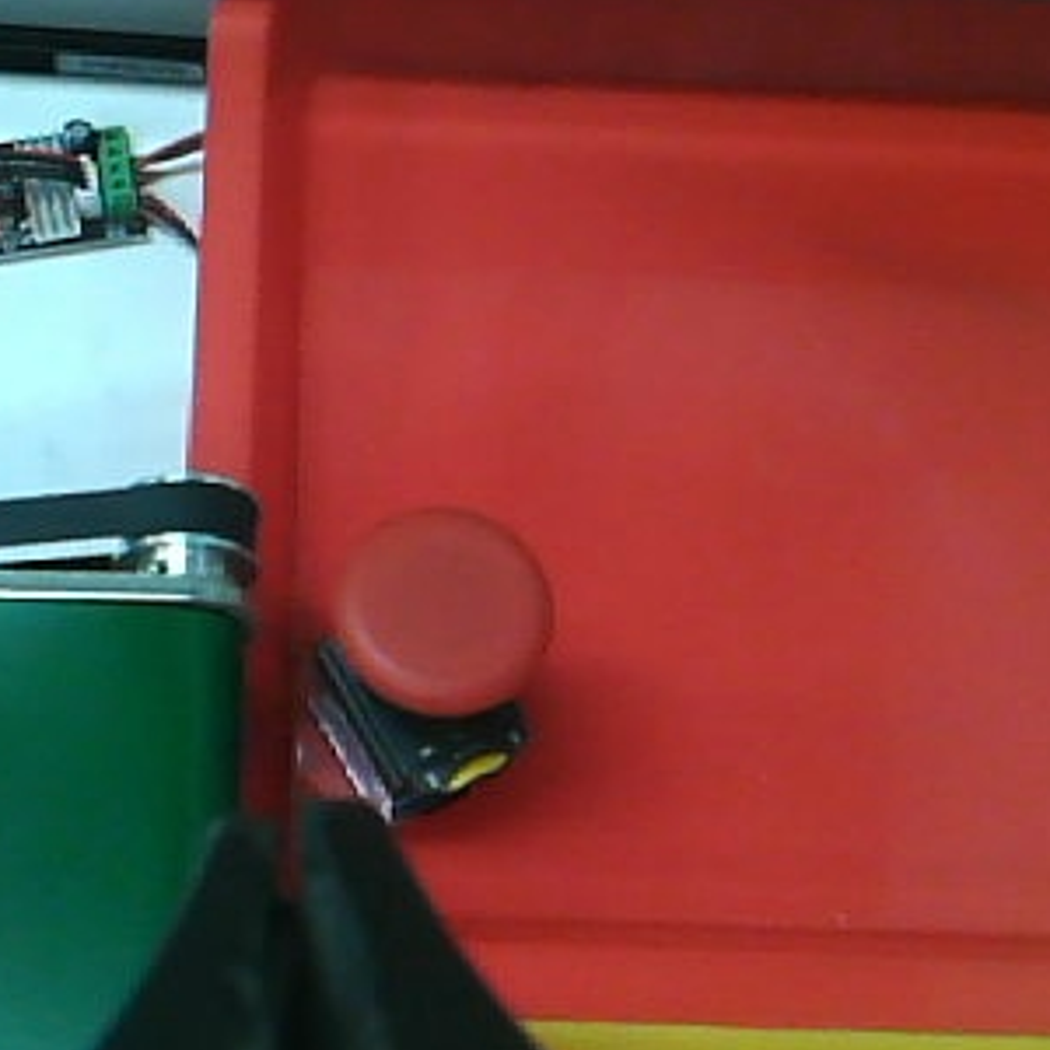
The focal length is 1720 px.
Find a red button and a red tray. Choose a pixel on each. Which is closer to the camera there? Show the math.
Red button: at (442, 596), depth ≈ 29.3 cm
Red tray: at (925, 362), depth ≈ 40.8 cm
Depths: 29.3 < 40.8
Closer: red button
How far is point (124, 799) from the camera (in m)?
0.284
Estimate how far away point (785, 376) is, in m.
0.405
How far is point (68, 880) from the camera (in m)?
0.278
